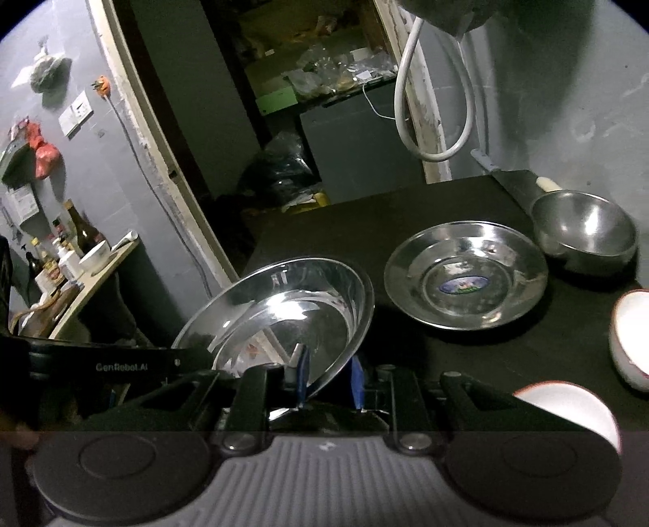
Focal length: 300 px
- farther from camera (the spot at (343,287) vs the spot at (183,85)): the spot at (183,85)
- deeper of the spot at (244,186) and the spot at (173,192): the spot at (244,186)
- depth reading for the spot at (509,65): 321 millimetres
- range to the spot at (281,179): 1610 millimetres
- the spot at (246,412) depth (from camera): 68 millimetres
